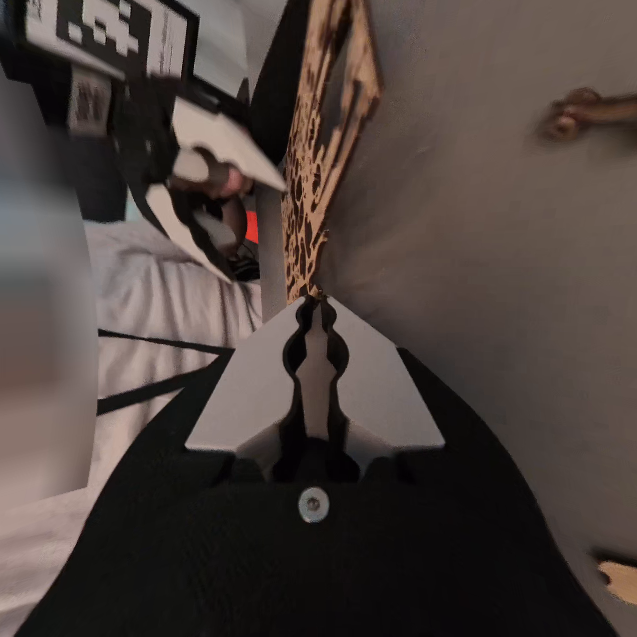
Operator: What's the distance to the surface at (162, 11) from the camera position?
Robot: 61.0cm
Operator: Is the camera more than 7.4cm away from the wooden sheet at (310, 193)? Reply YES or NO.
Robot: YES
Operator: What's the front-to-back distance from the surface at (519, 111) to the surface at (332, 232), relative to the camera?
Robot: 9.4cm
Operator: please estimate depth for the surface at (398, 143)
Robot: 15.8cm
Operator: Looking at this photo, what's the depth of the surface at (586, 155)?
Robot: 9.1cm
